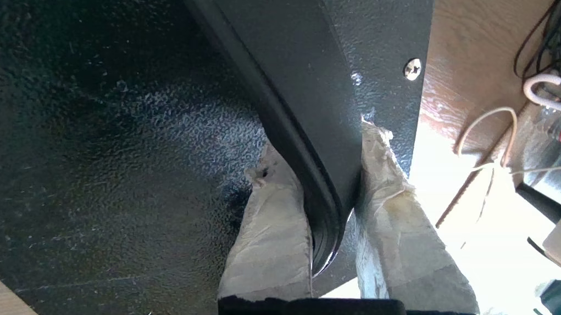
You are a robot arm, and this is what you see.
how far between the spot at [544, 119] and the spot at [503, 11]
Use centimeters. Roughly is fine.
Approx. 33 cm
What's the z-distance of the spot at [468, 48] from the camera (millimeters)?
Approx. 550 mm
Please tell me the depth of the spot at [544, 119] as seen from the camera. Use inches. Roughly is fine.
Approx. 29 in
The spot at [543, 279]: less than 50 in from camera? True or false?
False
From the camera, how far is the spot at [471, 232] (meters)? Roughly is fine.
Approx. 0.95 m
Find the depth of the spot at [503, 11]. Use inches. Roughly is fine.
Approx. 22 in
